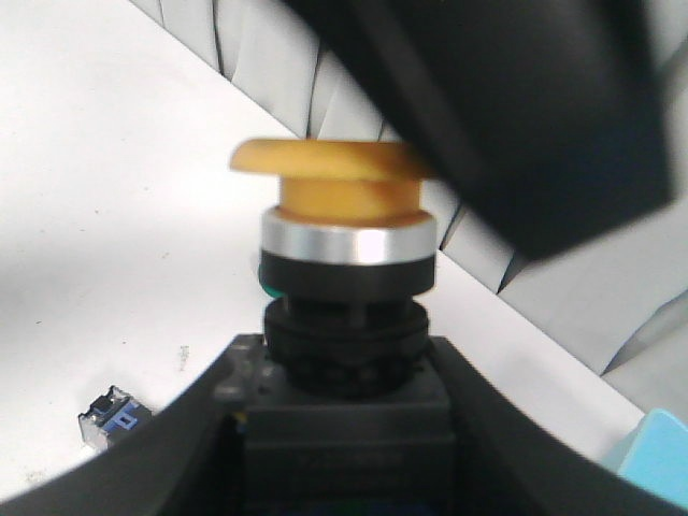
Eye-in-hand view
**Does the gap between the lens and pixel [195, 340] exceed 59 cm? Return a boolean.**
False

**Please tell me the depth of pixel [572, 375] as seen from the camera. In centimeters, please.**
53.7 cm

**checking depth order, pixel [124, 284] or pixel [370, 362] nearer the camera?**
Pixel [370, 362]

